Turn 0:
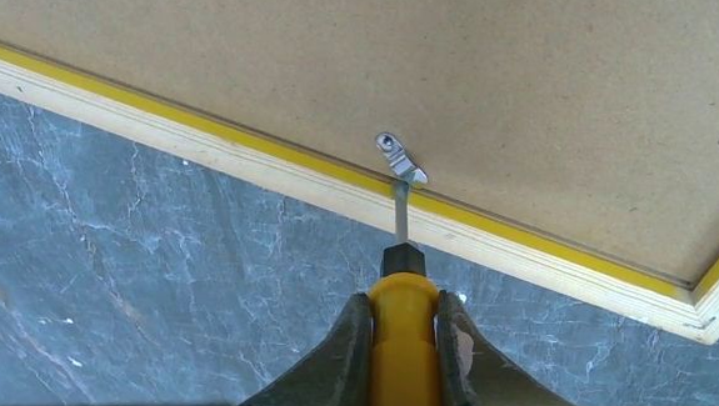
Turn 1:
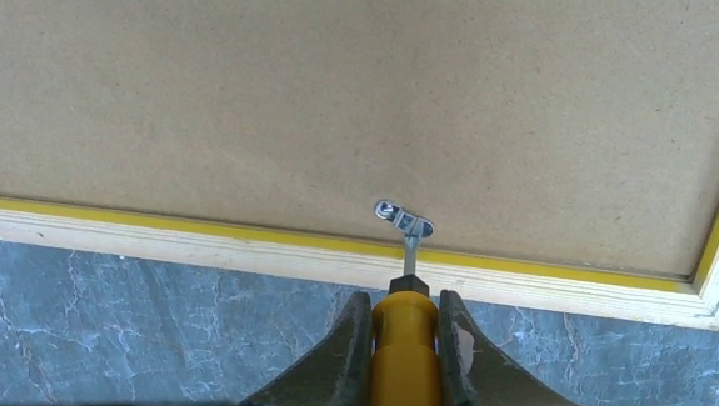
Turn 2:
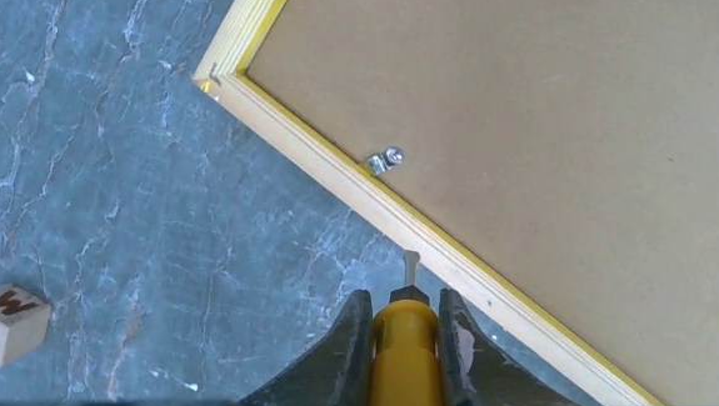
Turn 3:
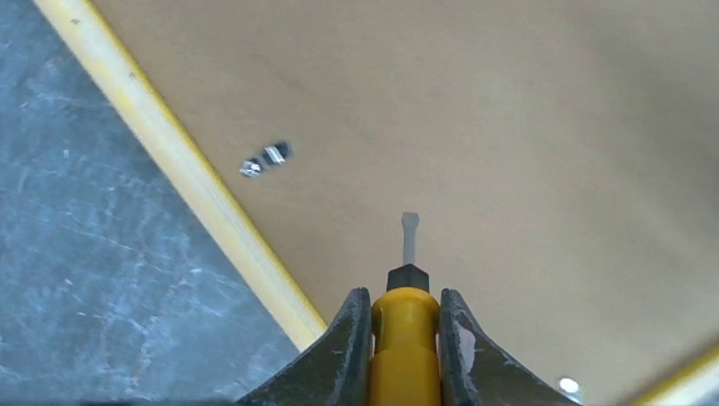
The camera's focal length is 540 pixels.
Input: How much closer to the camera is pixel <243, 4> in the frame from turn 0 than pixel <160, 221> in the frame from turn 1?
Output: 4.7 cm
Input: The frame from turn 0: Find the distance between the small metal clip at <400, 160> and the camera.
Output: around 19.0 cm
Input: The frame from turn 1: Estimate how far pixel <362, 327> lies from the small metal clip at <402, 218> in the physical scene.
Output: around 9.8 cm
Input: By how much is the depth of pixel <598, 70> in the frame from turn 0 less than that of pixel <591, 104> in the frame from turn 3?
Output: 9.2 cm
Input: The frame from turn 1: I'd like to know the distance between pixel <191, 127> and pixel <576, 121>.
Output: around 13.8 cm
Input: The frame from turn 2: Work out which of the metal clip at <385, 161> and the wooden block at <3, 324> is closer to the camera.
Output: the metal clip
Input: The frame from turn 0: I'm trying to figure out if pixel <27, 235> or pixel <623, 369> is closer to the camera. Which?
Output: pixel <623, 369>
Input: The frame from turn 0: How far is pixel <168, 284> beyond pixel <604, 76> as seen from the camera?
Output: around 14.4 cm
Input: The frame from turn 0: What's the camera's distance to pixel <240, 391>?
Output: around 33.6 cm
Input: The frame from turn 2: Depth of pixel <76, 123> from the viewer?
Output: around 29.8 cm
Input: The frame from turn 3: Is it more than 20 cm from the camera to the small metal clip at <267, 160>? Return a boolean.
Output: true
